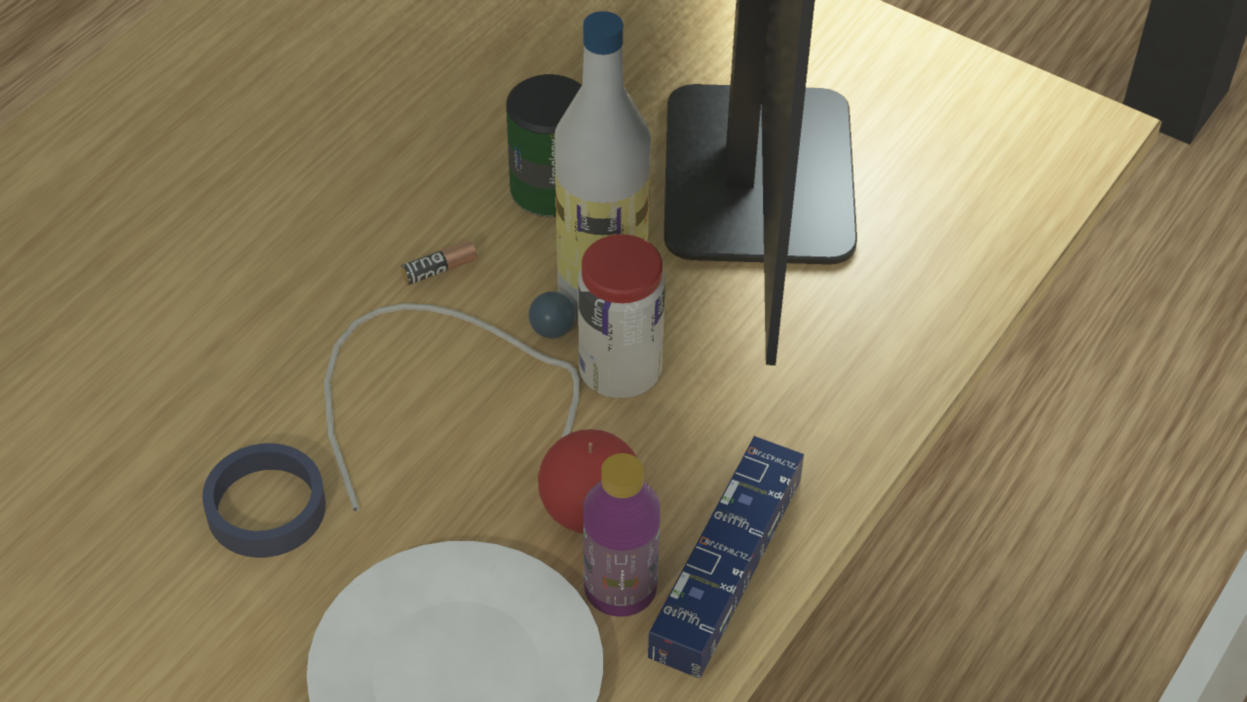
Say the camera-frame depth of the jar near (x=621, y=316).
~1.56 m.
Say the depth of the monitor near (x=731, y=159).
~1.76 m.
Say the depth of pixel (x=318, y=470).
~1.57 m.
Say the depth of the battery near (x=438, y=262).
~1.72 m.
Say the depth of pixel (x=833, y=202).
~1.78 m.
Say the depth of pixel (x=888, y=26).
~1.95 m.
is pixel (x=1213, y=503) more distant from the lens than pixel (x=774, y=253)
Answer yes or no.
Yes.
